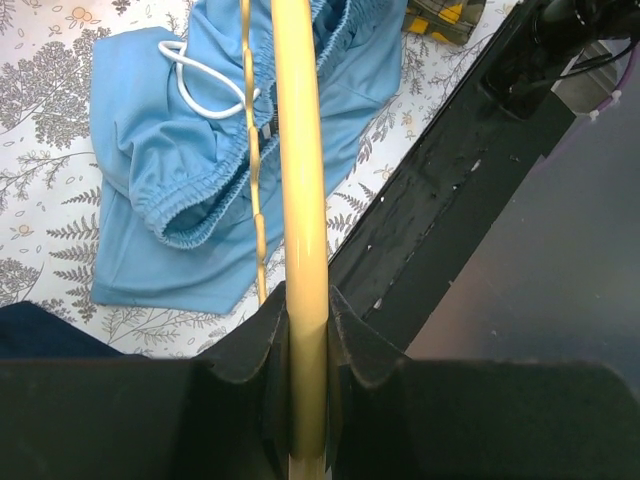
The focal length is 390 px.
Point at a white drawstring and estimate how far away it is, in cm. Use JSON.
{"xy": [165, 47], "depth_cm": 33.5}
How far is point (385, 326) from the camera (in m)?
0.406
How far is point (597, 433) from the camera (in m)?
0.030
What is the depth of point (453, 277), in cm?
42.0
